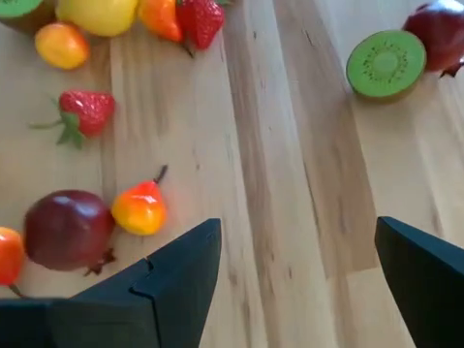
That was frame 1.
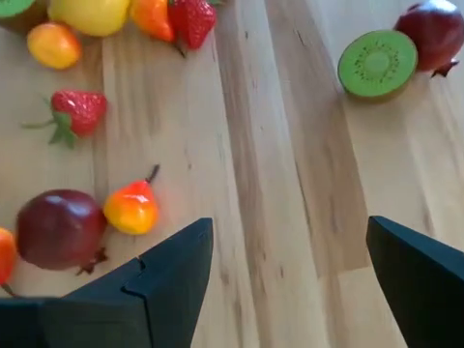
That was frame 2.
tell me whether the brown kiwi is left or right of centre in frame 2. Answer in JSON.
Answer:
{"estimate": "left"}
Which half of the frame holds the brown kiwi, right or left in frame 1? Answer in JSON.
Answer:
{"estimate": "left"}
